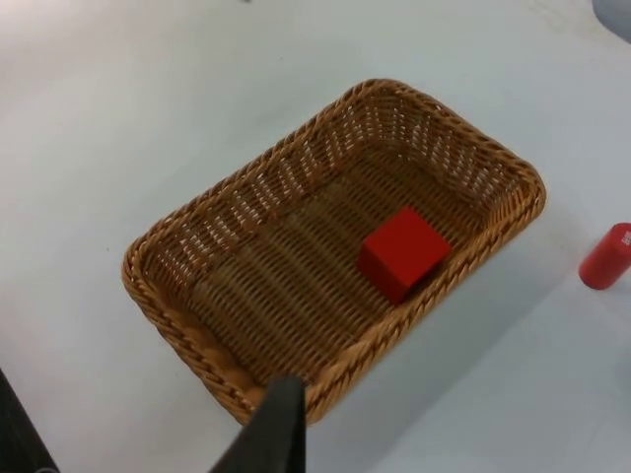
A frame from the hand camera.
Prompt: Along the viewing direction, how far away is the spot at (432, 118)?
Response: 50.9 centimeters

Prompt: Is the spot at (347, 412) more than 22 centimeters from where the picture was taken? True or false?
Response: True

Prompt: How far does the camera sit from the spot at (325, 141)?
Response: 52.2 centimeters

